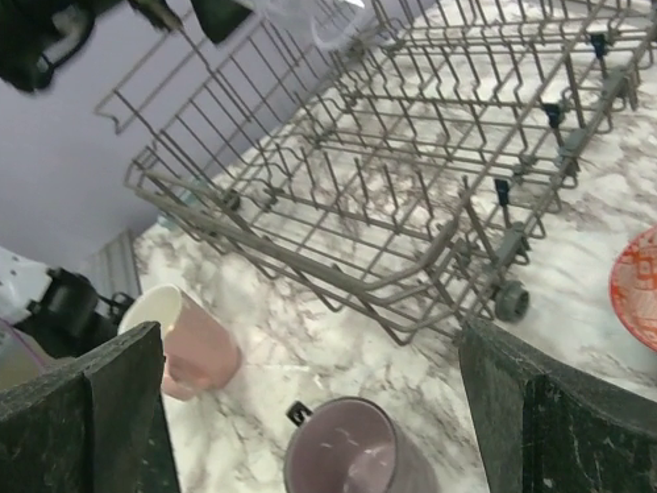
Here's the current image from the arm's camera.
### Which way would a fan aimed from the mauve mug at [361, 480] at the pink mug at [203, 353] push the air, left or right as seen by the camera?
Left.

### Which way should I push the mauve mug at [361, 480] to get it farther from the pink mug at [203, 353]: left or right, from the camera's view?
Right.

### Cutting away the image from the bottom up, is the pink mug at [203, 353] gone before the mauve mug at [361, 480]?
No.

